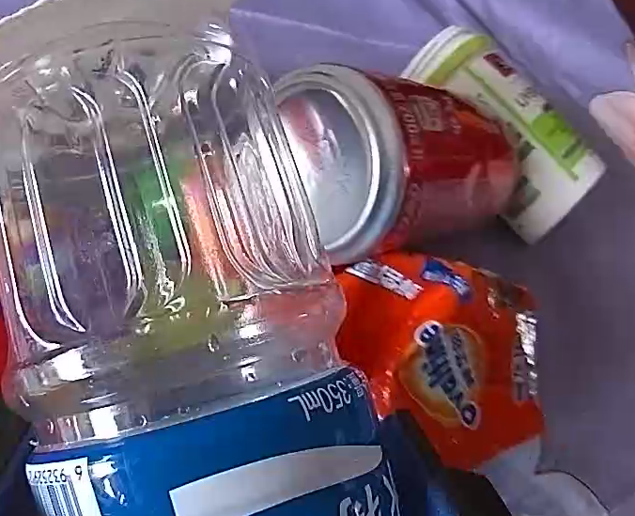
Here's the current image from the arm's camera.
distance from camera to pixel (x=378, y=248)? 15.2 cm
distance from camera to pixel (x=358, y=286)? 15.9 cm
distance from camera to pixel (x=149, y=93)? 9.6 cm
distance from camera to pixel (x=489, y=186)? 18.4 cm
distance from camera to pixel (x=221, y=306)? 9.1 cm
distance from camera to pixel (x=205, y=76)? 10.3 cm
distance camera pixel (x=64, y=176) 8.8 cm
